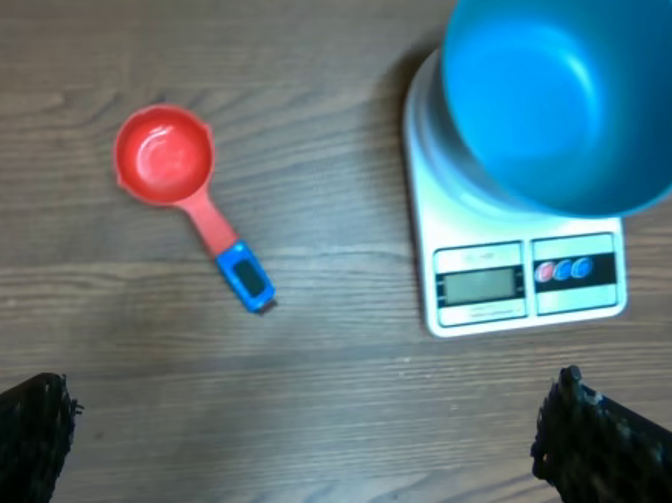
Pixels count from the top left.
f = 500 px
If the white scale located at x=522, y=267 must leave the photo by the nearest side, which way does it travel, left or right?
right
Looking at this photo's reflection in a mirror, which side of the picture is the white scale located at x=522, y=267 on, right or left?
left
